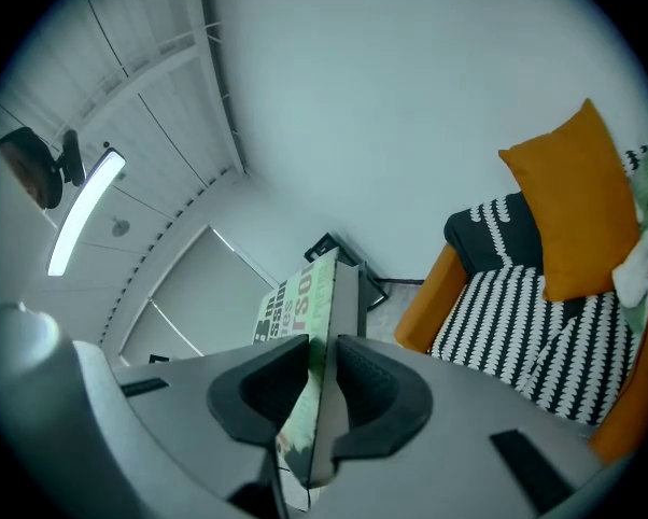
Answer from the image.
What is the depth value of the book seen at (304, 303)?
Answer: Approximately 5.0 in
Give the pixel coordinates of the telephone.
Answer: Telephone not found
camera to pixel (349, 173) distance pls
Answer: Approximately 41.6 in
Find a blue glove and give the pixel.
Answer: Not found
